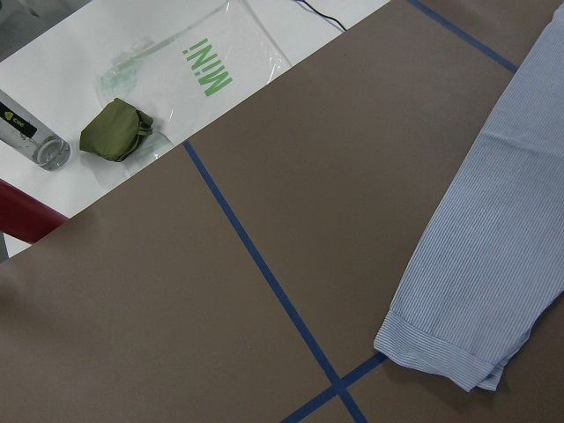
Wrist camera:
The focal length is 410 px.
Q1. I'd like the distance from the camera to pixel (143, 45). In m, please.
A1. 0.895 m

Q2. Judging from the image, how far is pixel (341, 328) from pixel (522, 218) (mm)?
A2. 226 mm

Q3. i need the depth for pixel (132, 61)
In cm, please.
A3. 88.3 cm

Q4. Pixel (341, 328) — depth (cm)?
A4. 44.0 cm

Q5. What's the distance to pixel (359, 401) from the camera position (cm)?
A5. 40.6 cm

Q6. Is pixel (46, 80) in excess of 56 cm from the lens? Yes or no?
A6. yes

